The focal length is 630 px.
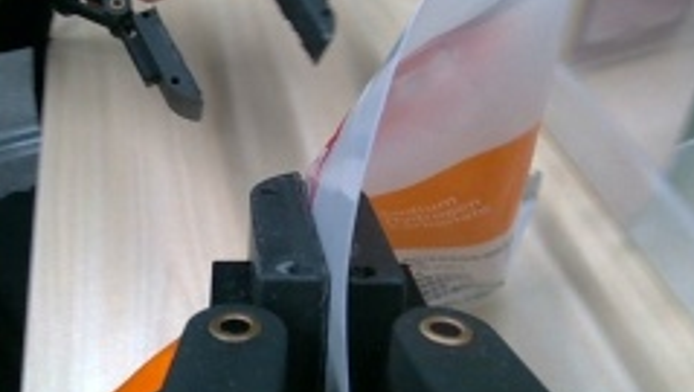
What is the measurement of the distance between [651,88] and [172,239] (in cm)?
24.4

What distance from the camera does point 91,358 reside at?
258 millimetres

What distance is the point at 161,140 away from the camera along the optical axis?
33.8 centimetres

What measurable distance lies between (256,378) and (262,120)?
0.29 metres

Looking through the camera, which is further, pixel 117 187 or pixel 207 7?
pixel 207 7

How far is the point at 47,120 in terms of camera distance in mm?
356

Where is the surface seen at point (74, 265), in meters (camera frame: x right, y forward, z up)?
(-0.132, 0.289, -0.034)

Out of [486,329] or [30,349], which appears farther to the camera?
[30,349]

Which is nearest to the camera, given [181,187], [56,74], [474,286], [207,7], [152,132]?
[474,286]

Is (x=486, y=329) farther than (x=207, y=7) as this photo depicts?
No

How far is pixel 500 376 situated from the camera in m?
0.07

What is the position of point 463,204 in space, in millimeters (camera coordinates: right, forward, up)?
(30, 179, -2)

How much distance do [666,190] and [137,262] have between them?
215mm

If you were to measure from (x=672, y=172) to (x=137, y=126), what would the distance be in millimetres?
256

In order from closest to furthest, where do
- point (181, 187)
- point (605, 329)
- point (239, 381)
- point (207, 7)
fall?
point (239, 381) < point (605, 329) < point (181, 187) < point (207, 7)

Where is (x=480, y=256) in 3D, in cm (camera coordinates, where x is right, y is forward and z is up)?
(4.0, 20.6, -1.9)

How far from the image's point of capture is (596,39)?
0.33 metres

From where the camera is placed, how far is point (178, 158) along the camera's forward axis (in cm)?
32.8

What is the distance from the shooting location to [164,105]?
357 millimetres

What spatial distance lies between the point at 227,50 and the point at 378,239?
0.32 m

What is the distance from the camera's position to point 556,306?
26.3cm

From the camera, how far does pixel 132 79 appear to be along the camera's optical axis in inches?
14.73

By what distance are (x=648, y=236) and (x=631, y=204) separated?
0.043 ft
